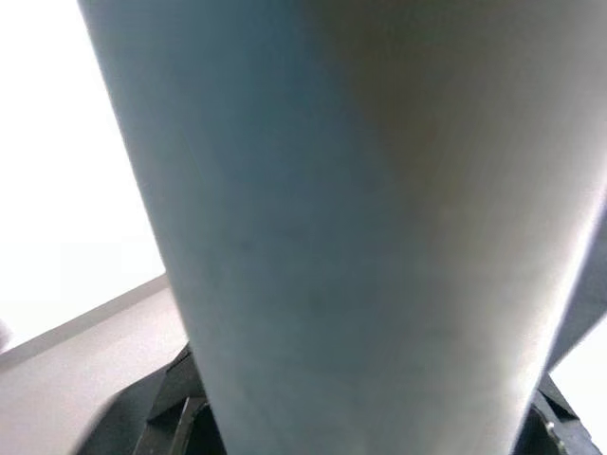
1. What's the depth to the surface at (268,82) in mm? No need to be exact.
35 mm
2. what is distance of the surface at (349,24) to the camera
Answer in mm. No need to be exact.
33 mm
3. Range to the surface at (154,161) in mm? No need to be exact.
44 mm
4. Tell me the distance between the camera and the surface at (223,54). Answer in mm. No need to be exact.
34 mm
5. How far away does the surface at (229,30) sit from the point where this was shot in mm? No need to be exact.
33 mm
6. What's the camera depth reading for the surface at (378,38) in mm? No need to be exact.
33 mm
